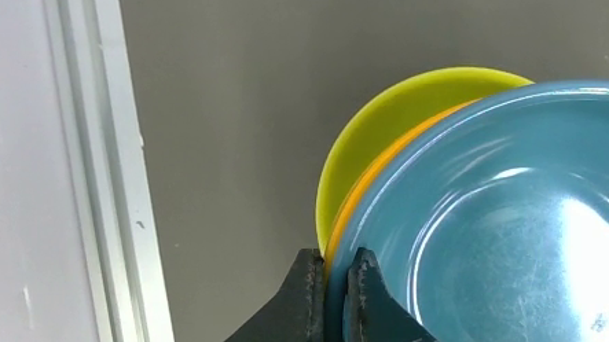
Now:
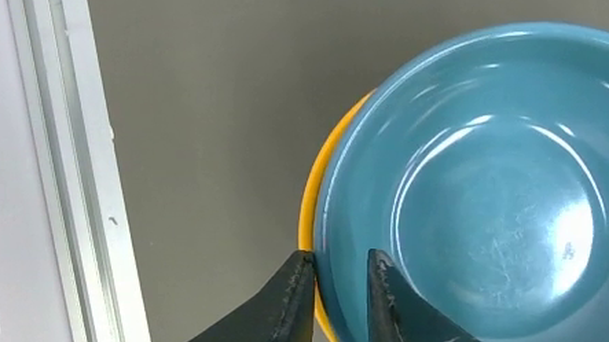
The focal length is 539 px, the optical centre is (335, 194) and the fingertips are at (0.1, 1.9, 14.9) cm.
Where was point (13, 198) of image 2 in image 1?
[46, 201]
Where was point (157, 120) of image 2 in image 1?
[184, 129]
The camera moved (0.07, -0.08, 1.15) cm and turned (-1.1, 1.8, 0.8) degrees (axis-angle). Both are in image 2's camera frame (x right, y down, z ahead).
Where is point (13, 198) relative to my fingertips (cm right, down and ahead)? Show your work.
Same point in image 1: (46, 201)
Lens distortion: small, but there's too little parallax to triangulate reliably
Depth by eye ~ 31.5 cm
Right of the camera ~ -19.1 cm
Down from the camera ~ 0.2 cm
Offset = (right, down, depth) - fingertips = (-19.1, 0.2, 31.5) - (0.1, 1.9, 14.9) = (-19.2, -1.7, 16.6) cm
Is that point where the fingertips would close? no
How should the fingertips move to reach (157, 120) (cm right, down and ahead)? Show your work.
Same point in image 1: (184, 129)
Lens distortion: small
Without the rotation = (184, 129) rotated by (1.1, -1.8, -0.8) degrees = (164, 120)
Parallax in x = 164 - 157 = 7 px, too small to triangulate
Depth by eye ~ 27.2 cm
Right of the camera = (x - centre x) * depth / focal length = (157 - 335) * 27.2 / 539 = -9.0 cm
Down from the camera = (y - centre y) * depth / focal length = (120 - 194) * 27.2 / 539 = -3.7 cm
Offset = (right, down, depth) - fingertips = (-9.0, -3.7, 27.2) - (0.1, 1.9, 14.9) = (-9.1, -5.6, 12.3) cm
Is that point where the fingertips would close? no
